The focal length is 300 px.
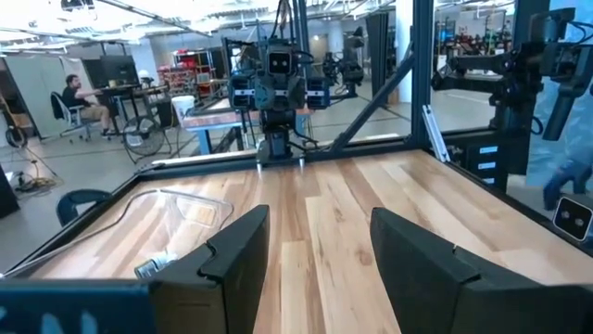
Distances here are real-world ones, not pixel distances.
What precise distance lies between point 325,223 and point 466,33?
444.1 centimetres

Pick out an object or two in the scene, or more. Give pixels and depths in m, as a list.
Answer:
- seated person (75, 97): 4.090 m

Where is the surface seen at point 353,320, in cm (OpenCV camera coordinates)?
(5.4, 15.0, 29.7)

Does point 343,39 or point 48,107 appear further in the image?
point 48,107

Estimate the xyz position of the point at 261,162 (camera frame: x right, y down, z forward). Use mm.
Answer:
(-92, -16, 751)

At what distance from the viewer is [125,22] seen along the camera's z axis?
3.98 meters

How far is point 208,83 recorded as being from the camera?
4264 millimetres

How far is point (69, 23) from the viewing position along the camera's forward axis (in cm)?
389.8

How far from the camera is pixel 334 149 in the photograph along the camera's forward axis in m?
0.77

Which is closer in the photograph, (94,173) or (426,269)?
(426,269)

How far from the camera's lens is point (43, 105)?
4.03 meters

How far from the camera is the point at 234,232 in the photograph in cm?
8.0

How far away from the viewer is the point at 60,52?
13.144ft

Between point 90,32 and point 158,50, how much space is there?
0.87m

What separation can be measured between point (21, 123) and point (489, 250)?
5.35 m

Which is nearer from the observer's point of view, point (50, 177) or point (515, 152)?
point (515, 152)

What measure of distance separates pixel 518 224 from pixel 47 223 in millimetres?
3466

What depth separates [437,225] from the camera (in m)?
0.43
